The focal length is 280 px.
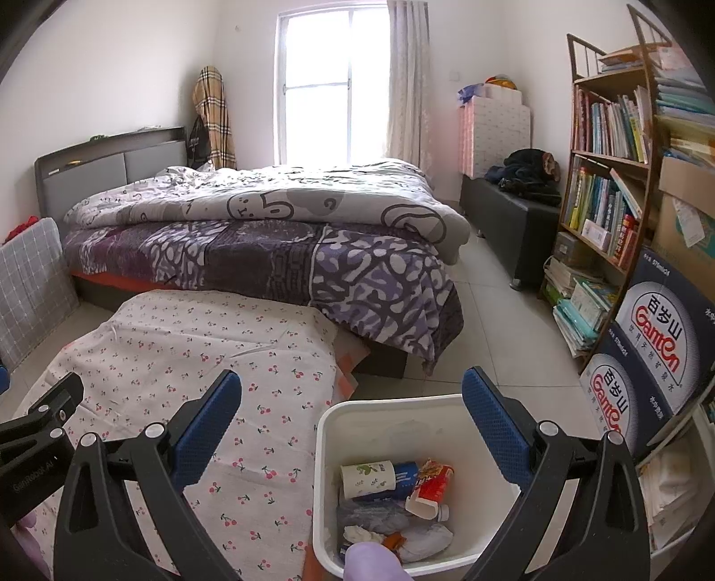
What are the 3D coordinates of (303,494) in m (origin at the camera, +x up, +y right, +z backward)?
(-0.199, -0.049, -0.222)

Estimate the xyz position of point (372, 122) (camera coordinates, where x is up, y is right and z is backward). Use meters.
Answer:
(1.566, 0.184, -2.126)

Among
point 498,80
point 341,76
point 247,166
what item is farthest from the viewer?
point 247,166

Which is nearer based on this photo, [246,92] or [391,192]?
[391,192]

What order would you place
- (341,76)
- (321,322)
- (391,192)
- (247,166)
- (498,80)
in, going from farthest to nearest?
(247,166) > (341,76) > (498,80) > (391,192) > (321,322)

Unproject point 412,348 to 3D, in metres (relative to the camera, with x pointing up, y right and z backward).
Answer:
(-0.098, 0.114, -0.507)

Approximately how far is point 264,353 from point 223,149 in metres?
2.670

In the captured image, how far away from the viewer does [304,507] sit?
8.24 inches

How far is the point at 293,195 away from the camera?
0.645m

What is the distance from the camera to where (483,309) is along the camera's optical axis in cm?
98.4

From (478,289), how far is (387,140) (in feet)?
5.429

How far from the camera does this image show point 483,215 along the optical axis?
154.6cm

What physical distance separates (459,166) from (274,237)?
6.840 feet

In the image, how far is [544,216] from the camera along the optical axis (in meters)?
0.876

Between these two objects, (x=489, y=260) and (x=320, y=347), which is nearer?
(x=320, y=347)

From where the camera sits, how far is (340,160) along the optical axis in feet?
7.841

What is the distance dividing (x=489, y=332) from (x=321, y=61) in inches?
105.17

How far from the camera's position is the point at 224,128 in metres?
2.175

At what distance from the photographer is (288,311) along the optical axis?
0.500m

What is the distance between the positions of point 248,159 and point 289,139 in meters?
0.471

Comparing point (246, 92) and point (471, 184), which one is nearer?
point (471, 184)

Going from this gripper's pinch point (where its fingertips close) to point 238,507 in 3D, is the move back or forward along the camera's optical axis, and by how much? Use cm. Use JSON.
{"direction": "forward", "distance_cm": 7.1}

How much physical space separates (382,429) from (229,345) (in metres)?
0.262

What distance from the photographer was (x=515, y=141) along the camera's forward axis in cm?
146.9

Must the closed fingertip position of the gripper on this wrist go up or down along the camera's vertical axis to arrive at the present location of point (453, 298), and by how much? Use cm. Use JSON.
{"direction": "up", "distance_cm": 3.2}

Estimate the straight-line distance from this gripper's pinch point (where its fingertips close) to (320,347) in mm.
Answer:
306

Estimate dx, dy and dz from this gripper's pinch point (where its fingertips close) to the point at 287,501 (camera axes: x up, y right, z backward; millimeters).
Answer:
(-168, -66, -85)
